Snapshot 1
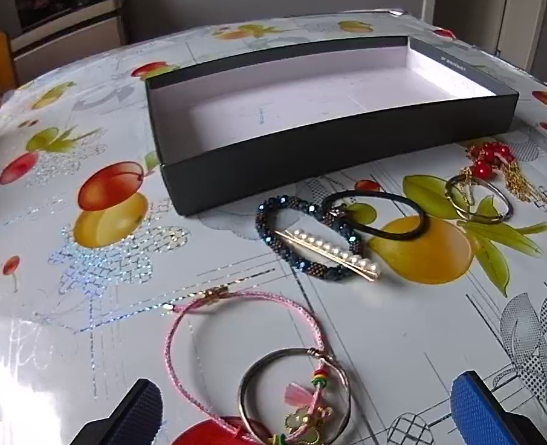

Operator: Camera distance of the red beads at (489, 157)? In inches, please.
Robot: Somewhere near 9.8 inches.
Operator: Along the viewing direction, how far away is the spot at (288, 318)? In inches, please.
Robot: Looks like 6.8 inches.
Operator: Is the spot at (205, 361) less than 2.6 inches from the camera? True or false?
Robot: false
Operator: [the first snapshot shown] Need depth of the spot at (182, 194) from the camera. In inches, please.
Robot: Around 8.7 inches.
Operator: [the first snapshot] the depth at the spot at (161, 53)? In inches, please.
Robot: I'd estimate 20.6 inches.
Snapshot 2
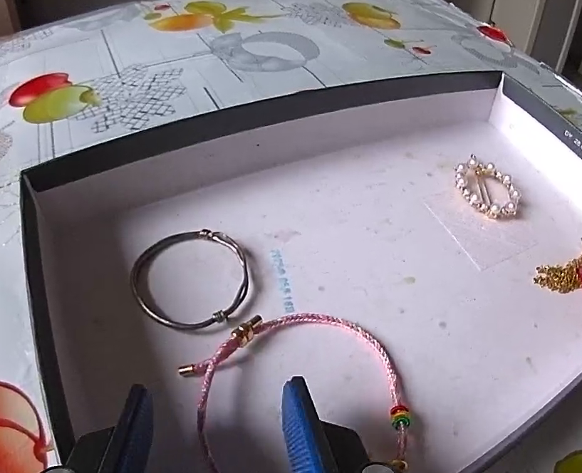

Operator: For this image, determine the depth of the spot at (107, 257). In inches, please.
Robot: The camera is 6.9 inches from the spot at (107, 257).
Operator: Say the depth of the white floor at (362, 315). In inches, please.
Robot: It's 6.6 inches away.
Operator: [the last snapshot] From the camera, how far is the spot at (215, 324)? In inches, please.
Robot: 6.3 inches.
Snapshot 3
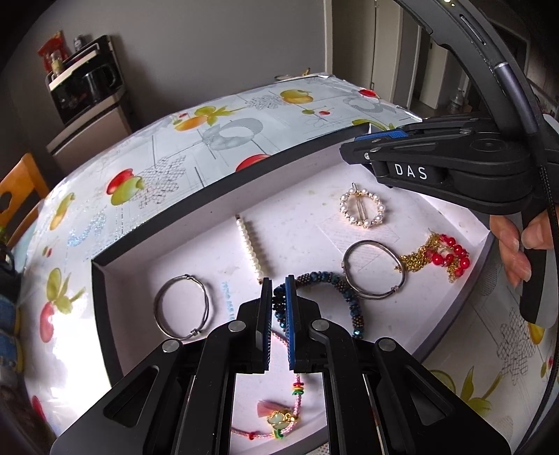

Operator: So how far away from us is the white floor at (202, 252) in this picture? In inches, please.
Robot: Roughly 6.4 inches from the viewpoint.
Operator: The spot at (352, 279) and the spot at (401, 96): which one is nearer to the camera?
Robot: The spot at (352, 279).
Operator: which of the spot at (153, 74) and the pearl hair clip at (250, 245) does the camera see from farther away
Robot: Looks like the spot at (153, 74).
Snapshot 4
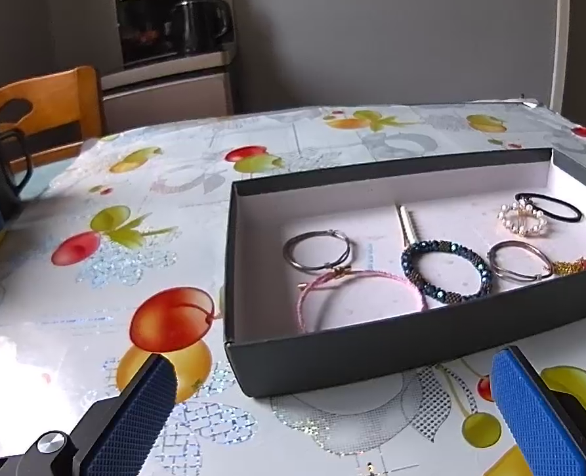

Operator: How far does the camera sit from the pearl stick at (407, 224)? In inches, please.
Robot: It's roughly 11.6 inches from the lens.
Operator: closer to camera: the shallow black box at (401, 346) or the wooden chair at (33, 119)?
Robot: It looks like the shallow black box is nearer.
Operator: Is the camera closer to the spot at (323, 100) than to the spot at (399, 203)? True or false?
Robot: false
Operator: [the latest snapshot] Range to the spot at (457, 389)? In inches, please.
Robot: 6.9 inches, roughly.
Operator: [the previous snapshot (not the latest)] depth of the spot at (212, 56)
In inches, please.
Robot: Looks like 33.7 inches.
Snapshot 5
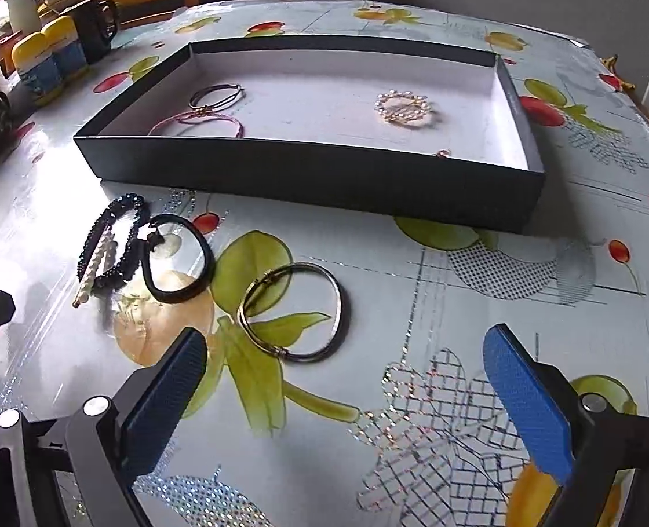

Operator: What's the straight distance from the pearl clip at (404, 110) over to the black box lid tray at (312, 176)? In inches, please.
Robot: 4.4 inches
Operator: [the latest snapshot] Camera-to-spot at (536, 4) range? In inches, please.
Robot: I'd say 35.0 inches.
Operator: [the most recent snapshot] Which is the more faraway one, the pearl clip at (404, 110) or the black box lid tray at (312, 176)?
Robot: The pearl clip is further.
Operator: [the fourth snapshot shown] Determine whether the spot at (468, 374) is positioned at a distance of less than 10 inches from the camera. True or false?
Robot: true
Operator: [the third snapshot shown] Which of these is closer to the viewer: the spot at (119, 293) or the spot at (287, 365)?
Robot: The nearer one is the spot at (287, 365).
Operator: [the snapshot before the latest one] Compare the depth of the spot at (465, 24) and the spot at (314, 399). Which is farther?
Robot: I think the spot at (465, 24).
